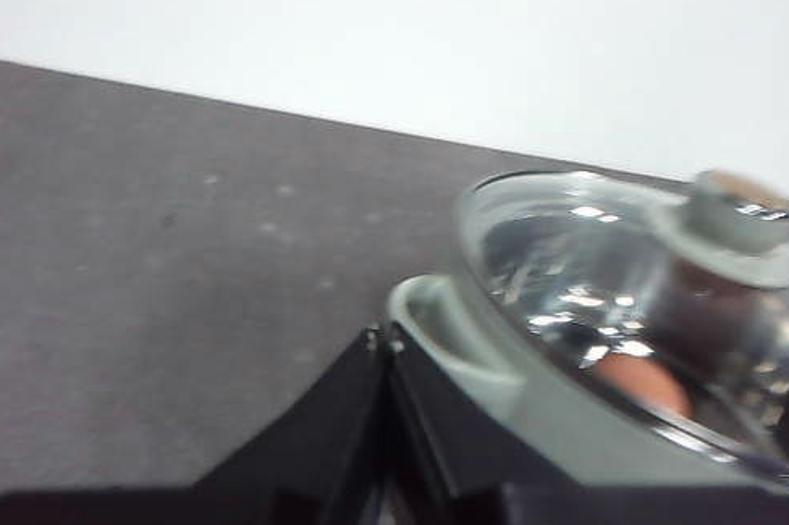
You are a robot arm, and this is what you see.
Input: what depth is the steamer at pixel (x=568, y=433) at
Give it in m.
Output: 0.273 m from the camera.
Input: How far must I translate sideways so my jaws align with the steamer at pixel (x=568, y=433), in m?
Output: Should be 0.068 m right.
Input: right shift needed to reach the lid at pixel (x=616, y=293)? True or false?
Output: true
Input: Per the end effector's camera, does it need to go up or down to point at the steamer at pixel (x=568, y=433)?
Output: I'd say down.
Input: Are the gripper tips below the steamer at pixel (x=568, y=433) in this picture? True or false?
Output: False.
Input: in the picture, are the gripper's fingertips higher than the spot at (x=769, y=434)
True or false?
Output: True.
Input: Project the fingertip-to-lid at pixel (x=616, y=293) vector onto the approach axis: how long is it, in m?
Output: Something like 0.286 m.
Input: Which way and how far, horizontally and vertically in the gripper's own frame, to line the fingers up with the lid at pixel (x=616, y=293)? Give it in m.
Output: Move the gripper 0.142 m right and 0.140 m down.
